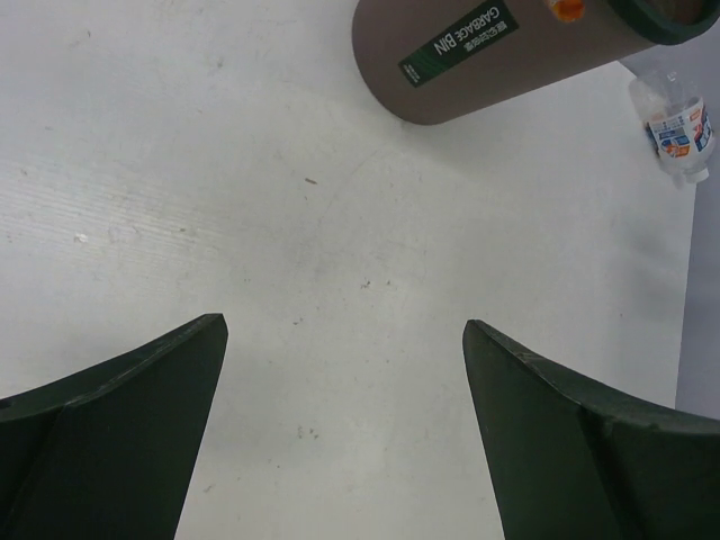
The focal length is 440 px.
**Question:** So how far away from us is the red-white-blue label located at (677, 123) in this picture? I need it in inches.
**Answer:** 25.9 inches

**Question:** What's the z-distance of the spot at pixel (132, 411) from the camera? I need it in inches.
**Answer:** 3.5 inches

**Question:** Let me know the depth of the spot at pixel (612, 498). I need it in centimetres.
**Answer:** 6.5 centimetres

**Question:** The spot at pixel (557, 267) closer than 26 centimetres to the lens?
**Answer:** No

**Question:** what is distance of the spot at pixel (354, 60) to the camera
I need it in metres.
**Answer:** 0.436 metres

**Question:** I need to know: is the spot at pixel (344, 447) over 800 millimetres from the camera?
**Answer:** No

